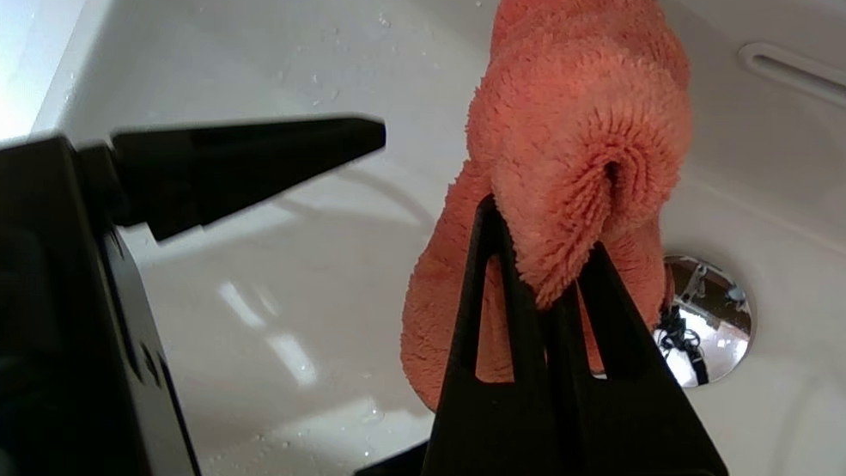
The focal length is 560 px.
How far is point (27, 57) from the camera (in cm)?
32.4
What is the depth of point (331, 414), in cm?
30.9
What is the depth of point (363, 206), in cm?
30.5
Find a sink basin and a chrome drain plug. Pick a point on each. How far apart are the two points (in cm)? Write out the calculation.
Sink basin: pixel (840, 400), depth ~ 24.8 cm
Chrome drain plug: pixel (708, 322), depth ~ 26.6 cm
Offset in the image plane ~ 6.3 cm
Depth offset = 26.6 - 24.8 = 1.8 cm
Total distance = sqrt(offset in the image plane**2 + depth offset**2) = sqrt(6.3**2 + 1.8**2) = 6.6 cm
